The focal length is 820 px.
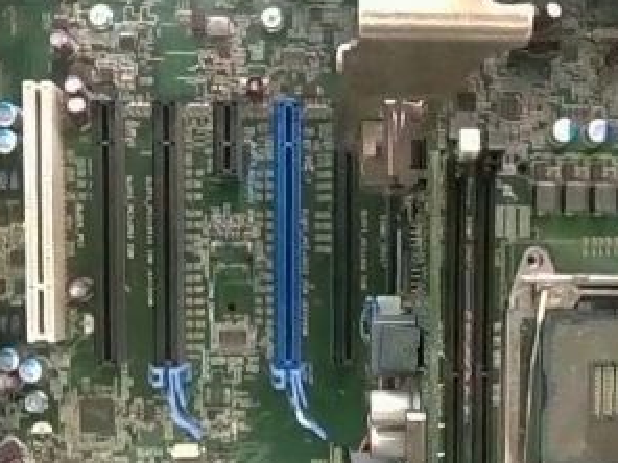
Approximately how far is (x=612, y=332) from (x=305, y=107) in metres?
0.135

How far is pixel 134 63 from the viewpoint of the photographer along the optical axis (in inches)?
11.45

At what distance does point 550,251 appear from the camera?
29.0 cm

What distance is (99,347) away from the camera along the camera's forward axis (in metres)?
0.280

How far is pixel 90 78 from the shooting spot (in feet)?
0.951

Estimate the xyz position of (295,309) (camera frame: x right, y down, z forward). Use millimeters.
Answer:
(-4, 27, 280)

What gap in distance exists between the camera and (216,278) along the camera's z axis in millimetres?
287

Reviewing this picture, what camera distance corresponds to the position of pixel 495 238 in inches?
11.40

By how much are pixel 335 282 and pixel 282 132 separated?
54 millimetres

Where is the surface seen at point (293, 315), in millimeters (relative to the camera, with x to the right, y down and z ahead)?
(-5, 29, 279)

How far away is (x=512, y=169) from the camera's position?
291 mm

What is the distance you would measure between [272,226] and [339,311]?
0.038 metres

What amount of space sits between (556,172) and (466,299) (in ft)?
0.181

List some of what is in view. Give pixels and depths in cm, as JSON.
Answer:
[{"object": "motherboard", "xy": [220, 286], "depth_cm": 28.7}]

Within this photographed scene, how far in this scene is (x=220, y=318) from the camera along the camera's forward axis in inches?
11.29
